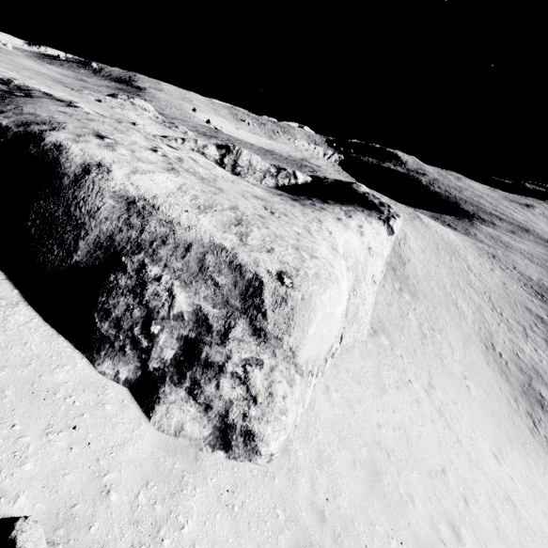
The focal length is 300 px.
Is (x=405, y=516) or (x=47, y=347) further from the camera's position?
(x=405, y=516)

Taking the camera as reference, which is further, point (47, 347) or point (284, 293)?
point (284, 293)

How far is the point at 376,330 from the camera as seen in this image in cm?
2081

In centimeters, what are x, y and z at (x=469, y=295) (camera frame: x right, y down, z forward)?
(2707, 295, 4128)

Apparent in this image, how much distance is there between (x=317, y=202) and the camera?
1796 cm

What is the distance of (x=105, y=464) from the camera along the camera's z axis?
14.3ft

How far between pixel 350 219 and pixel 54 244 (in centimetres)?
1392

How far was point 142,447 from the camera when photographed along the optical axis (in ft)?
15.9

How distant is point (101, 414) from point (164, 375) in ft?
3.66

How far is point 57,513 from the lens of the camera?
3678 mm

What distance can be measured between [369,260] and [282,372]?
36.0 ft

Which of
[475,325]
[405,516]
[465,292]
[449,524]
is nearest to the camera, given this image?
[405,516]

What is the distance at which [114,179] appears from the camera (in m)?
6.59

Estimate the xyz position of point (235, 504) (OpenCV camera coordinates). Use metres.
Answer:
(-0.63, 3.80, 5.08)

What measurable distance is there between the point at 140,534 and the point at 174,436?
56.3 inches

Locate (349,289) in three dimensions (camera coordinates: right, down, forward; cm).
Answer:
(326, 68, 1297)

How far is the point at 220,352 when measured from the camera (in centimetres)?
609

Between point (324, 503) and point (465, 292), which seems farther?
point (465, 292)

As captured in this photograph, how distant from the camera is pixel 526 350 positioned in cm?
3687

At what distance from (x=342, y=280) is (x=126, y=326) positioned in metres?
5.73

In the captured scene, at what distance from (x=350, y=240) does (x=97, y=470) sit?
12.6 metres

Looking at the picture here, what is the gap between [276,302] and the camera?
676 centimetres

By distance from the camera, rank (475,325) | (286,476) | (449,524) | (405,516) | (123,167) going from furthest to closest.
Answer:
1. (475,325)
2. (449,524)
3. (405,516)
4. (123,167)
5. (286,476)
